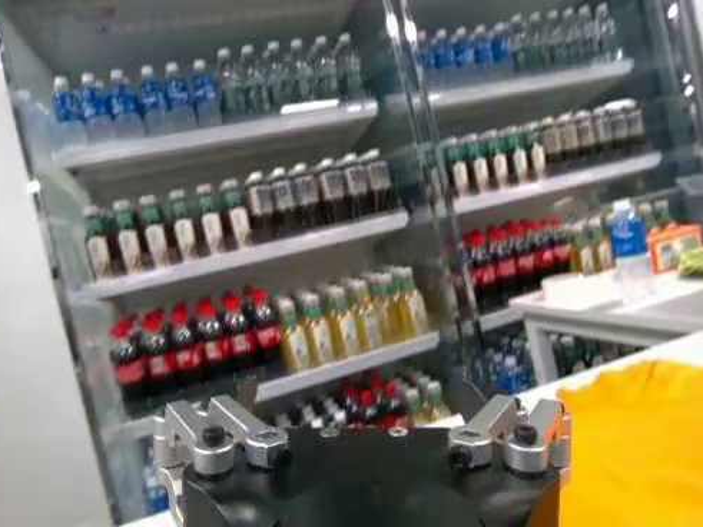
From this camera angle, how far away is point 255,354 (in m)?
1.231

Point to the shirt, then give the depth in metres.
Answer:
(669,443), 0.440 metres

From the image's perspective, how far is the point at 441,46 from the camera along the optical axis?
1460 mm

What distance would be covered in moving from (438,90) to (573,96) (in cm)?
58.9

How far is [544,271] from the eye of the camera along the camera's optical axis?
1511 mm

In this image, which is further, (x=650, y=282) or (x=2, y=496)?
(x=2, y=496)

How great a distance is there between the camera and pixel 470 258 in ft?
4.695

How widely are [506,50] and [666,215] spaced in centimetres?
78.2

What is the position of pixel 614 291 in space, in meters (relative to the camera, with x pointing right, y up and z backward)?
(0.604, -0.065, -1.114)

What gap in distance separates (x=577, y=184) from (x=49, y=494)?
6.734 ft

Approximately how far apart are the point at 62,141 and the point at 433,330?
1116 mm

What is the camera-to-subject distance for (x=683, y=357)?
63.4 centimetres

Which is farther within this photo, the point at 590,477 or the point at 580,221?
the point at 580,221

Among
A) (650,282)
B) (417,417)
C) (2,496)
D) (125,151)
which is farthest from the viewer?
(2,496)

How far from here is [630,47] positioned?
5.435 feet

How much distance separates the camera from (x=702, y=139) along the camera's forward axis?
153.5 cm

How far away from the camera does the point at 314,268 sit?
5.255ft

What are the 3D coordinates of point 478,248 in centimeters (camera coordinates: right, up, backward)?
(38.4, 4.5, -145.7)
